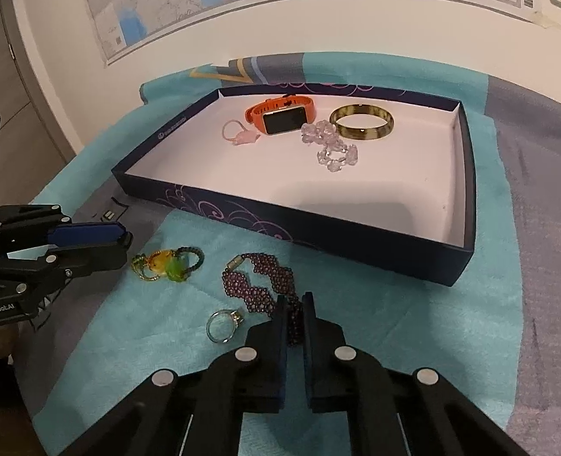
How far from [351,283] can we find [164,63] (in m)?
0.59

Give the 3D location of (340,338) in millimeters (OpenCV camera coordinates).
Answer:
(22, 40, 89)

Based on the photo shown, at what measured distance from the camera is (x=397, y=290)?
12.3 cm

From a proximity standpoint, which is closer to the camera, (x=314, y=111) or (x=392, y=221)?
(x=392, y=221)

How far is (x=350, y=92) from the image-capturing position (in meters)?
0.25

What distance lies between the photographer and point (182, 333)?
0.13 m

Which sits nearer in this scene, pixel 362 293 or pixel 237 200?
pixel 362 293

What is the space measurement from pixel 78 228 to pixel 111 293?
54 mm

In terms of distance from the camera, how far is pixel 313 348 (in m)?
0.08

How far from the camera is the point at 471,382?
0.08 meters

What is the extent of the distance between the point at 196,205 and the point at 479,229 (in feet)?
0.63

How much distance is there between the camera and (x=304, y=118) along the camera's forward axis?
24.1 cm

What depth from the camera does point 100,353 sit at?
0.429 ft

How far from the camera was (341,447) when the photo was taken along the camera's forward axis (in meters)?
0.08

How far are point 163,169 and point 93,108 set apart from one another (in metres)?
0.88

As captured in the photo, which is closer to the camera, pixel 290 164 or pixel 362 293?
pixel 362 293

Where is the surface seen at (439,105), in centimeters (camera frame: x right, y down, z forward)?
(15.2, -12.1, 20.4)

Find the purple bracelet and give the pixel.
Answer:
[259,285]
